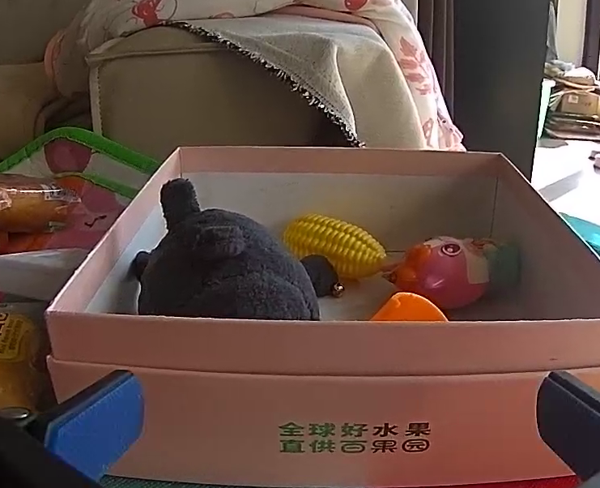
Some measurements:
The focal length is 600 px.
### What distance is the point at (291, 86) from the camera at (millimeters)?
about 412 mm

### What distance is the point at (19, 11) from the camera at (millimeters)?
about 995 mm

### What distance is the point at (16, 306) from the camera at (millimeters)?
about 253 mm

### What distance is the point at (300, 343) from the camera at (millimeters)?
about 178 mm

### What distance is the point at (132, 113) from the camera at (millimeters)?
about 471 mm

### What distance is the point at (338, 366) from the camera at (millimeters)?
about 180 mm

